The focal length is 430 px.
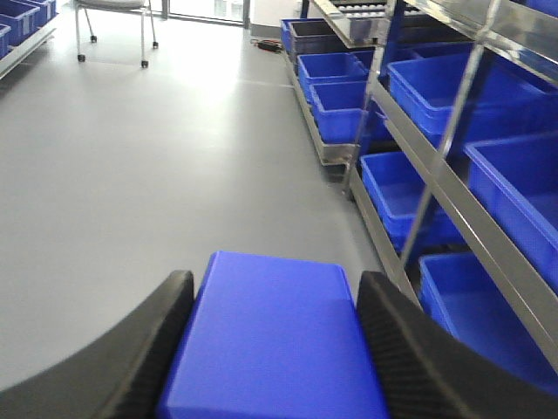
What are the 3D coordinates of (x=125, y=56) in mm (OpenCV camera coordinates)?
(-1166, -1062, 3312)

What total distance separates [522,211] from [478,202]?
0.176m

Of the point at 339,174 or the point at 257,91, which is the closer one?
the point at 339,174

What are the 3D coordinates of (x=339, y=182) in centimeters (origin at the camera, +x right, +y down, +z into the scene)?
(29.6, -6.3, 212.0)

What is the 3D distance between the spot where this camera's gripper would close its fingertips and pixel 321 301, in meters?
0.014

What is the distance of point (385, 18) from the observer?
1.637 meters

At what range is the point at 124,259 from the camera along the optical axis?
152.2 cm

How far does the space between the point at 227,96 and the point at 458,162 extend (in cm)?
200.5

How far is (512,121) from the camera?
3.871 feet

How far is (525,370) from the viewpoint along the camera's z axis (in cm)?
104.7

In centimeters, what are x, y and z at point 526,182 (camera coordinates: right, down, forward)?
(58.9, -3.1, 104.1)

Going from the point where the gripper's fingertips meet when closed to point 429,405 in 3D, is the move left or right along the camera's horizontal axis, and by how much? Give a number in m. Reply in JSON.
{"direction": "right", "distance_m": 0.033}

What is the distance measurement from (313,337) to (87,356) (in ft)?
0.180

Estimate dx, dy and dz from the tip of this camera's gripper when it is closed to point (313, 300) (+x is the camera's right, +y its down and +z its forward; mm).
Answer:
(10, 2, 11)

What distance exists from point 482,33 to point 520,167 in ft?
1.063

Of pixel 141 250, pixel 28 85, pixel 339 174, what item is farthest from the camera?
pixel 28 85

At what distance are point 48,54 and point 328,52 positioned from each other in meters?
2.013

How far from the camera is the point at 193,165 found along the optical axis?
211.2cm

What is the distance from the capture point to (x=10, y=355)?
3.848ft

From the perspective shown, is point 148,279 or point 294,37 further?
point 294,37

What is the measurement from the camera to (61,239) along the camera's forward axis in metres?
1.575

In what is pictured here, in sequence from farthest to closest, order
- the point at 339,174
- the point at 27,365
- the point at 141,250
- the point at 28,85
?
the point at 28,85 > the point at 339,174 > the point at 141,250 > the point at 27,365

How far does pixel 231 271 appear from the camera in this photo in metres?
0.134

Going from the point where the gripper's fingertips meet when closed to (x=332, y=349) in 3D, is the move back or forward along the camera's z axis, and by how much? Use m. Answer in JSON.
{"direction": "back", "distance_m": 0.038}

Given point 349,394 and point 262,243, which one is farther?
point 262,243

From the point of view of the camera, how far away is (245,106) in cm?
278.8

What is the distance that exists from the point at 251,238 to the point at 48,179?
36.72 inches
